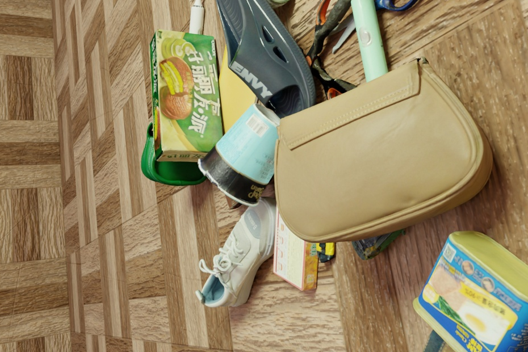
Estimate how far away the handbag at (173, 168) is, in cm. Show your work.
Opposite edges: (147, 127), (205, 179)
Real size across the line of sight ≈ 15.0 cm
Apparent size = √((205 − 147)² + (179 − 127)²) = 78 px
Focal length ≈ 520 px
Distance from the camera = focal length × real size / apparent size = 520 × 15.0 / 78 = 100.0 cm
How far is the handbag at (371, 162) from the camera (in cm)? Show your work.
Opposite edges: (277, 207), (474, 120)
Real size across the line of sight ≈ 21.3 cm
Apparent size = √((474 − 277)² + (207 − 120)²) = 215 px
Distance from the camera = focal length × real size / apparent size = 520 × 21.3 / 215 = 51.5 cm
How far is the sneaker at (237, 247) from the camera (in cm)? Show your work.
Opposite edges: (270, 198), (209, 307)
Real size across the line of sight ≈ 20.0 cm
Apparent size = √((270 − 209)² + (307 − 198)²) = 125 px
Distance from the camera = focal length × real size / apparent size = 520 × 20.0 / 125 = 83.2 cm
